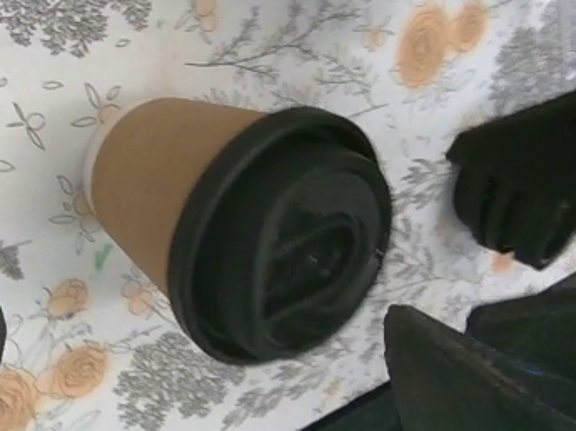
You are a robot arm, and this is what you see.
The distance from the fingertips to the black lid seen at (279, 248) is 1.9 in.
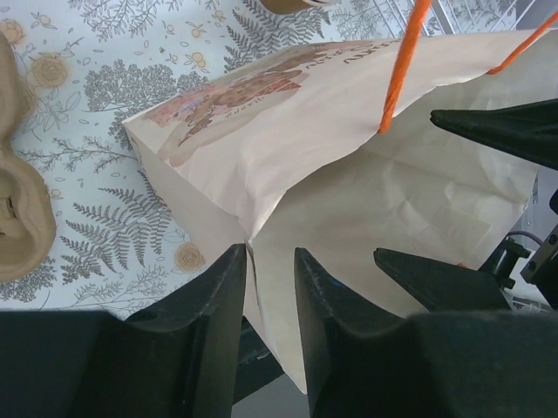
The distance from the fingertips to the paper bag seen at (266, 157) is 1.7 in.
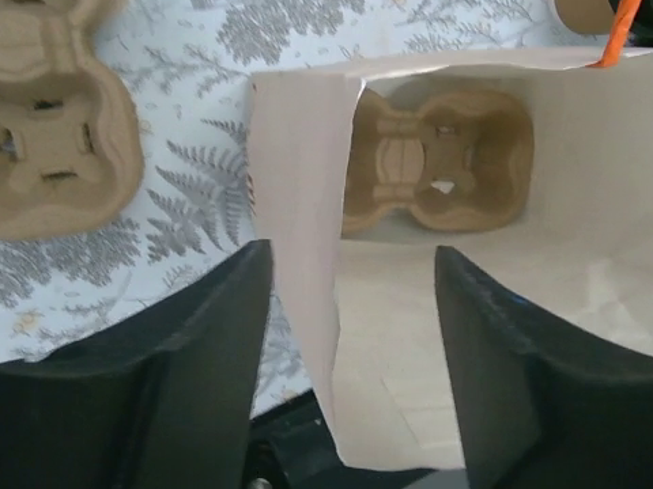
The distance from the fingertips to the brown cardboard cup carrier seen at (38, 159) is 10.8 in.
